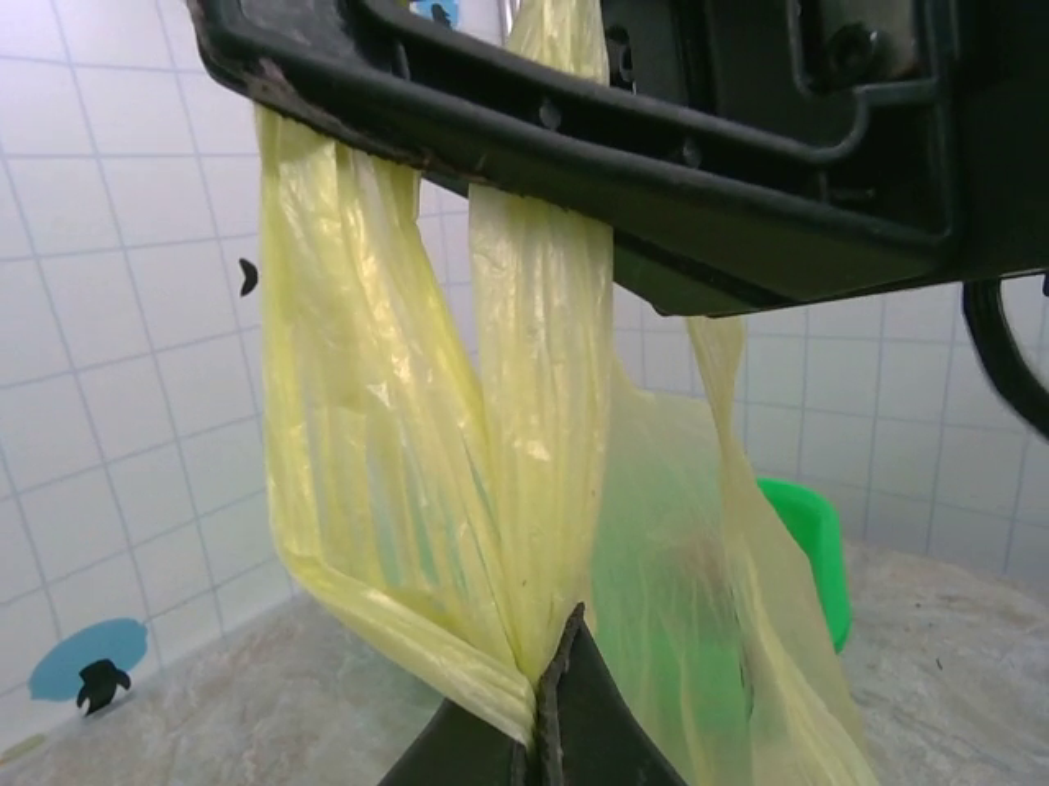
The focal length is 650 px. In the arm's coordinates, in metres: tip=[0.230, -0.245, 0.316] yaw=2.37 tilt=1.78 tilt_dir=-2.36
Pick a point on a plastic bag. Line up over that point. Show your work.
Plastic bag: at (540, 385)
Where the gripper would land: (531, 617)
Gap right in the picture ≈ 0.004 m
Gap up in the picture ≈ -0.001 m
Picture right, in the arm's axes = (cos(yaw), sin(yaw)) = (cos(2.37), sin(2.37)) = (-0.717, 0.697)
Picture up, in the arm's axes = (-sin(yaw), cos(yaw)) = (-0.697, -0.717)
Move = gap right × picture right + gap up × picture up = 0.004 × (-0.717, 0.697) + (-0.001) × (-0.697, -0.717) = (-0.002, 0.004) m
Goal = tip + move = (0.230, -0.245) + (-0.002, 0.004) = (0.228, -0.241) m
Distance to move = √((-0.002)² + 0.004²) = 0.004 m
Already lined up (within 0.02 m)? 0.004 < 0.02, so yes
